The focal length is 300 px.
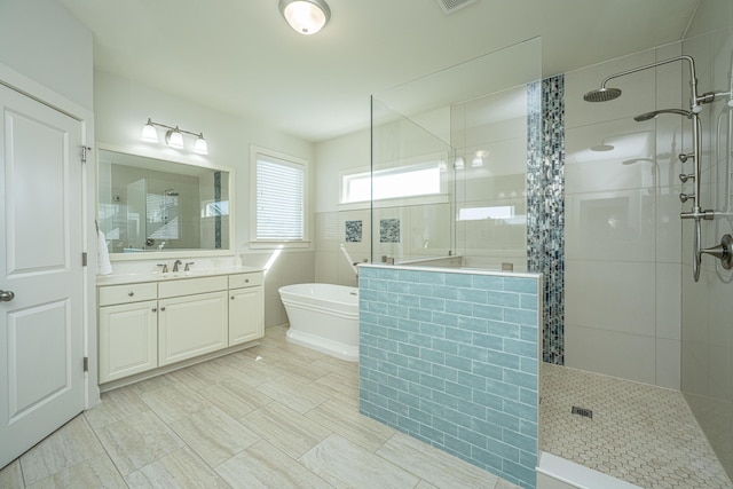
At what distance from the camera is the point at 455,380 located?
1.68 metres

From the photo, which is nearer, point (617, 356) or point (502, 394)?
point (502, 394)

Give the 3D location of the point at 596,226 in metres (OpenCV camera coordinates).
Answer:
(1.99, -0.16, 2.61)

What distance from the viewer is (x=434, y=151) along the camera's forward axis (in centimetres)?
248

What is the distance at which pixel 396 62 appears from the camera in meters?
2.62

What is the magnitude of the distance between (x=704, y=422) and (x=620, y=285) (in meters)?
1.02

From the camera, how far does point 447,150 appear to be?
2.38m

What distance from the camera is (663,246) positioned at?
2361mm

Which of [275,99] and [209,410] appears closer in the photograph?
[209,410]

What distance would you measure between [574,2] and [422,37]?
98 cm

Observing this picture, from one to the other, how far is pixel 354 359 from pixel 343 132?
3037 millimetres

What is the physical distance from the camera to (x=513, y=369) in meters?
1.49

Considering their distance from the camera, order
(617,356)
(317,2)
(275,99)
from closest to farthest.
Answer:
(317,2), (617,356), (275,99)

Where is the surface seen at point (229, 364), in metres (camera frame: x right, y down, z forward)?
(-1.33, 1.17, 2.93)

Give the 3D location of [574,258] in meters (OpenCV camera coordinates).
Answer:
(1.88, 0.12, 2.72)

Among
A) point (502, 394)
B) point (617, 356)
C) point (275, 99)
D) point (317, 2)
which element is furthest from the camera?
point (275, 99)

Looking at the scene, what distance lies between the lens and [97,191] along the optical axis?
2.70 m

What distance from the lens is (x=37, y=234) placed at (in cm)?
180

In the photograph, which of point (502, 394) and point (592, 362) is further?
point (592, 362)

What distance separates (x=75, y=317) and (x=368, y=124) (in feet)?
11.5

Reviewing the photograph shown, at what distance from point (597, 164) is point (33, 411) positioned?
4335mm

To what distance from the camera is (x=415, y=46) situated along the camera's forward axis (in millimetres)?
2383

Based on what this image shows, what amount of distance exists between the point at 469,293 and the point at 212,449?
1707mm
